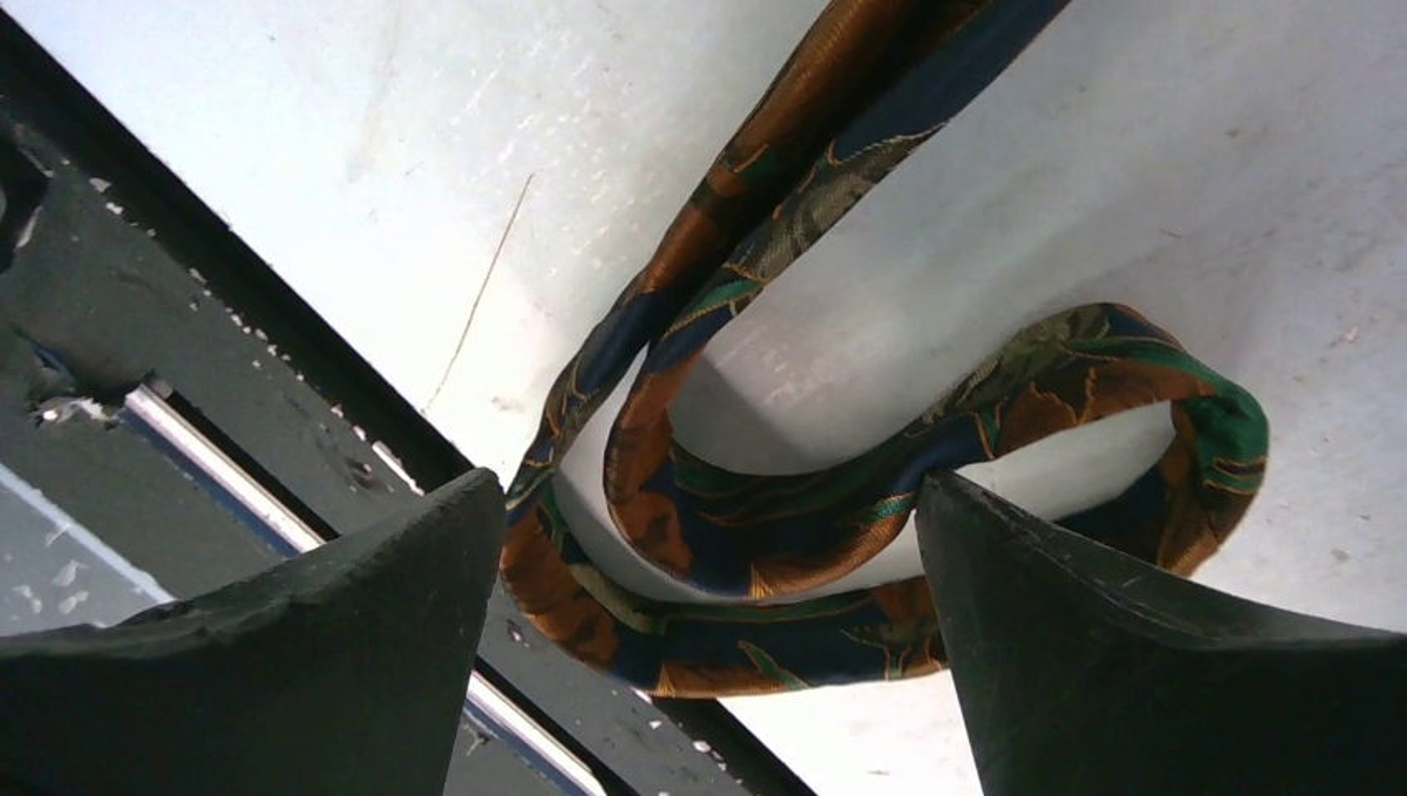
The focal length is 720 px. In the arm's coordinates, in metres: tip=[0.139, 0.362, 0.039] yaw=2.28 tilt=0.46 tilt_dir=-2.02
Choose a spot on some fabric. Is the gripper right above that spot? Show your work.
Fabric: at (754, 538)
Going straight down, the gripper lands at: (733, 412)
Gap right in the image ≈ 0.008 m
Gap up in the image ≈ -0.028 m
Image right, in the arm's axes = (cos(yaw), sin(yaw)) = (cos(2.28), sin(2.28)) = (-0.651, 0.759)
Image up, in the arm's axes = (-sin(yaw), cos(yaw)) = (-0.759, -0.651)
Move = gap right × image right + gap up × image up = 0.008 × (-0.651, 0.759) + (-0.028) × (-0.759, -0.651) = (0.016, 0.024) m
Goal = tip + move = (0.139, 0.362) + (0.016, 0.024) = (0.155, 0.386) m
Length of the move = √(0.016² + 0.024²) = 0.029 m
Lined up (within 0.02 m)? 0.029 ≥ 0.02, so no
